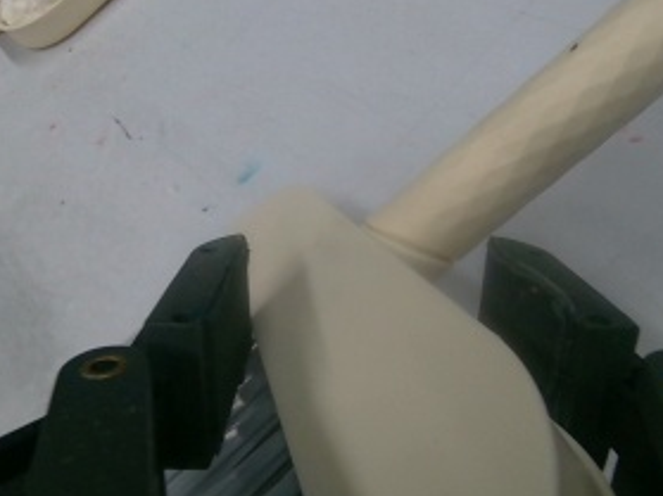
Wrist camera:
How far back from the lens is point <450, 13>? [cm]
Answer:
21.9
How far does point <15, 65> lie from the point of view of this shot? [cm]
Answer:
32.5
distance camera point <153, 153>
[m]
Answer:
0.240
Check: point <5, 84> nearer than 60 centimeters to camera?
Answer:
Yes.
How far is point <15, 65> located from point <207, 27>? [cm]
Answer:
14.6
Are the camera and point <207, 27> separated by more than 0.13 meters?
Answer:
Yes.
